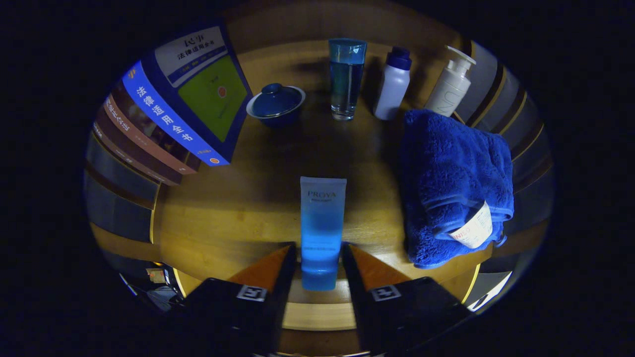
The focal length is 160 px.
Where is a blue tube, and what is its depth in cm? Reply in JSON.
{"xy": [321, 223], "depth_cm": 12.7}
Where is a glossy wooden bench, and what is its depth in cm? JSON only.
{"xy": [248, 208], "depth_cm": 17.0}
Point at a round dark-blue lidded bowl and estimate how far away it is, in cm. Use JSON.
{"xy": [276, 103], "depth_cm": 16.9}
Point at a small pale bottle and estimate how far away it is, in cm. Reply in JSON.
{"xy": [392, 84], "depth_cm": 13.5}
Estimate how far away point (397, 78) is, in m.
0.12
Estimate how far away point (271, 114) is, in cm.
17.5
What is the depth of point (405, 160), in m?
0.15
